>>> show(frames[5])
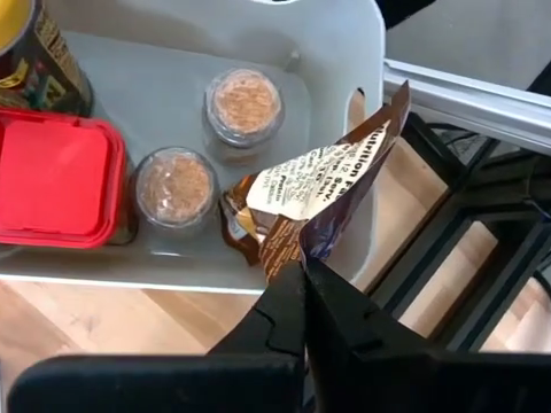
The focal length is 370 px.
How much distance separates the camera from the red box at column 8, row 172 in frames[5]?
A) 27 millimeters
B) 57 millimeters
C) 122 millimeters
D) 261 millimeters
C) 122 millimeters
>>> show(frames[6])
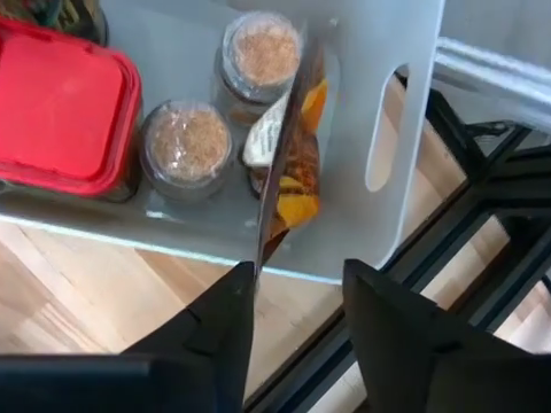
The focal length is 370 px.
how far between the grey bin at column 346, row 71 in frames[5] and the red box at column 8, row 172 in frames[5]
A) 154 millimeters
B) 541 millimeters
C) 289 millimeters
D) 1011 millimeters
A) 154 millimeters
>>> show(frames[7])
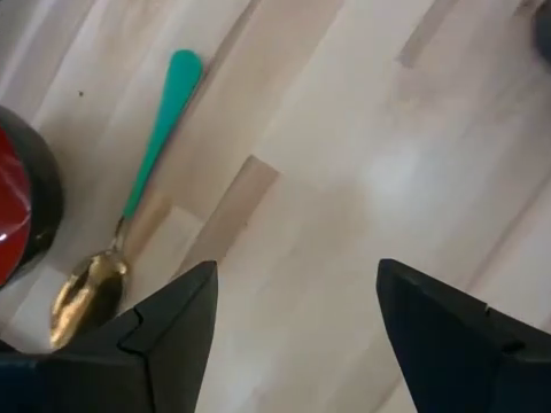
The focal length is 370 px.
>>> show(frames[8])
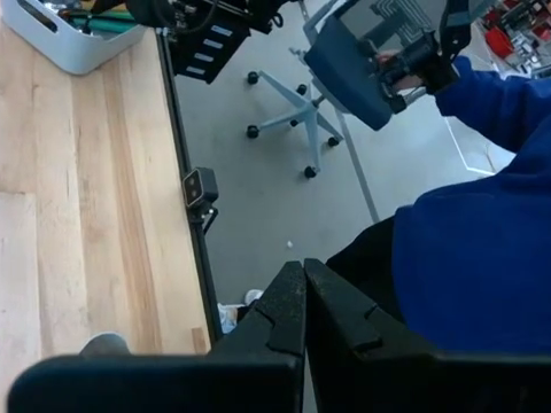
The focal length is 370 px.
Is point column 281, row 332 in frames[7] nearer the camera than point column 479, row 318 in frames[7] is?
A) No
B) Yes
A) No
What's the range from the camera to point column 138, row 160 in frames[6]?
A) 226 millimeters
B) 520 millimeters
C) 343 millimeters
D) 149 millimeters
D) 149 millimeters
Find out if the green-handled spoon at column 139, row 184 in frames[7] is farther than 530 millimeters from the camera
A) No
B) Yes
A) No
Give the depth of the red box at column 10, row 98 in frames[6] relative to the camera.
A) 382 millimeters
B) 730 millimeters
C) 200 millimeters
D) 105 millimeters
D) 105 millimeters
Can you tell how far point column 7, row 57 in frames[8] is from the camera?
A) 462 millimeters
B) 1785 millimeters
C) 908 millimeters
A) 462 millimeters
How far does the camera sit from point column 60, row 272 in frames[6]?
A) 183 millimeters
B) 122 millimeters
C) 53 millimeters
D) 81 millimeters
A) 183 millimeters
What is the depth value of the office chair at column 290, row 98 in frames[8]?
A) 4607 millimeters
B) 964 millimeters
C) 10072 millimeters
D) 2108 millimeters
D) 2108 millimeters
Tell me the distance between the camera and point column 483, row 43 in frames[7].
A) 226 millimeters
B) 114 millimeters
A) 226 millimeters
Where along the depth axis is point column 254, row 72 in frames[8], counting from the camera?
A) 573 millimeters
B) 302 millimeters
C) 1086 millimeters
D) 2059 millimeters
D) 2059 millimeters
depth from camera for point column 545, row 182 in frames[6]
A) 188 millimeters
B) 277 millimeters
A) 188 millimeters
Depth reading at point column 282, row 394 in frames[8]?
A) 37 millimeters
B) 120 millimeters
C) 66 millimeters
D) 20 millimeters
A) 37 millimeters
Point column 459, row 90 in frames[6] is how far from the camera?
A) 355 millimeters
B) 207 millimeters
B) 207 millimeters
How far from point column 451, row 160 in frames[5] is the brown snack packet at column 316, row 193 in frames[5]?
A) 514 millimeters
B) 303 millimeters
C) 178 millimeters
C) 178 millimeters
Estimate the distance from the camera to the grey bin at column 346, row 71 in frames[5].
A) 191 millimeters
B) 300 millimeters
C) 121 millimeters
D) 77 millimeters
A) 191 millimeters
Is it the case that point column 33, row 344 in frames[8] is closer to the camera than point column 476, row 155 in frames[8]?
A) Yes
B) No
A) Yes
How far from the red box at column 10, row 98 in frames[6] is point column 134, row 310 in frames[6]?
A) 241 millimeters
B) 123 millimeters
B) 123 millimeters
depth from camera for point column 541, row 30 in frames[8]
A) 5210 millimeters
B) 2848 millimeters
A) 5210 millimeters
